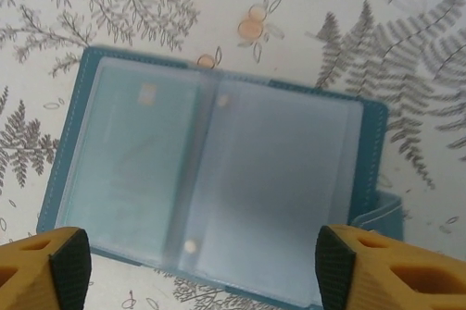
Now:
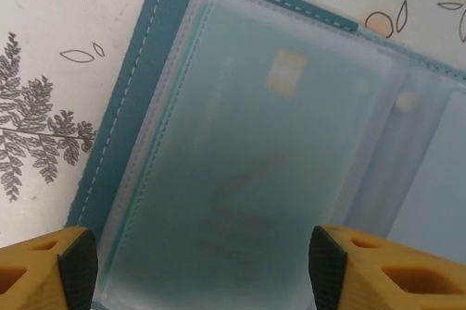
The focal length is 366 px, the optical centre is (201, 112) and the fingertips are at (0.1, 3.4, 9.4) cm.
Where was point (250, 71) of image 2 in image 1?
[128, 96]
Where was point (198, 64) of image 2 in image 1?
[102, 97]
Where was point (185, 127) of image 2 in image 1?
[99, 129]
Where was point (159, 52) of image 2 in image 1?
[86, 95]
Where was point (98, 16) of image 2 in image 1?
[60, 85]
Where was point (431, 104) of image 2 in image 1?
[237, 99]
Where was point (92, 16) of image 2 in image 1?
[57, 85]
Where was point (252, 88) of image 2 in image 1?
[130, 104]
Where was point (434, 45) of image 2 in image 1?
[239, 67]
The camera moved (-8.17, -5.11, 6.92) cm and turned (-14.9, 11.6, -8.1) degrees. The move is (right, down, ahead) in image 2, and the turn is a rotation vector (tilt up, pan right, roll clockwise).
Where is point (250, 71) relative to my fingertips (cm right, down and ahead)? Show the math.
Match in image 1: (128, 96)
Lens distortion: small
With the camera's turn undone = (128, 96) rotated by (14.9, -11.6, 8.1) degrees = (51, -24)
Disparity in x = 51 - 250 = -199 px
Pixels from centre = 51 - 201 = -150 px
Depth = (focal length * move right - pixels from centre * move ahead) / disparity = (366 * (-8.17) - (-150) * 6.92) / (-199) = (-2990.22 - (-1038)) / (-199) = -1952.22 / (-199) = 9.8 cm
Right of the camera = (x - centre x) * depth / focal length = (250 - 201) * 9.8 / 366 = 1.3 cm
Down from the camera = (y - centre y) * depth / focal length = (71 - 112) * 9.8 / 366 = -1.1 cm
Offset = (right, down, depth) - fingertips = (1.3, -1.1, 9.8) - (0.1, 3.4, 9.4) = (1.2, -4.5, 0.4) cm
If I closed now, would that point be between the fingertips? no
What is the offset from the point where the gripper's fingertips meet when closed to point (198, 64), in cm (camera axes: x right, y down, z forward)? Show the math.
Match in image 1: (102, 97)
Lens distortion: small
With the camera's turn undone = (102, 97) rotated by (14.9, -11.6, 8.1) degrees = (19, -29)
Disparity in x = 19 - 198 = -179 px
Pixels from centre = 19 - 201 = -182 px
Depth = (focal length * move right - pixels from centre * move ahead) / disparity = (366 * (-8.17) - (-182) * 6.92) / (-179) = (-2990.22 - (-1259.44)) / (-179) = -1730.78 / (-179) = 9.7 cm
Right of the camera = (x - centre x) * depth / focal length = (198 - 201) * 9.7 / 366 = -0.1 cm
Down from the camera = (y - centre y) * depth / focal length = (64 - 112) * 9.7 / 366 = -1.3 cm
Offset = (right, down, depth) - fingertips = (-0.1, -1.3, 9.7) - (0.1, 3.4, 9.4) = (-0.2, -4.7, 0.3) cm
If I closed now, would that point be between the fingertips? no
